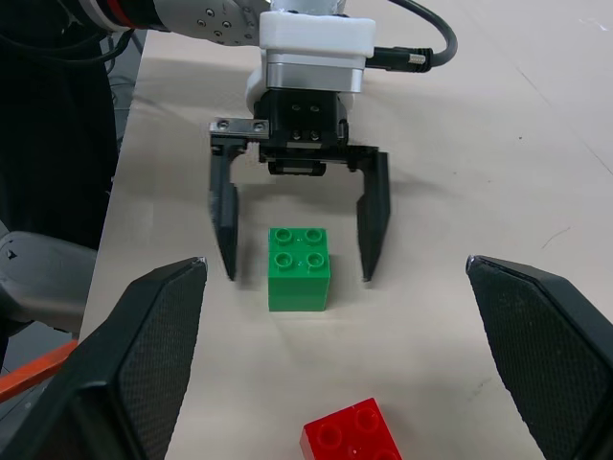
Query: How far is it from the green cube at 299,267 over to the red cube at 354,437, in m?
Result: 0.078 m.
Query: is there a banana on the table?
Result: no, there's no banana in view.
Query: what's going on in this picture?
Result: a robot arm's black gripper is positioned around a green studded block on a pale table, with a red studded block partly in view at the bottom and another gripper's dark fingers at the edges.
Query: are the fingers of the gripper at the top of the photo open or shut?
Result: they're open
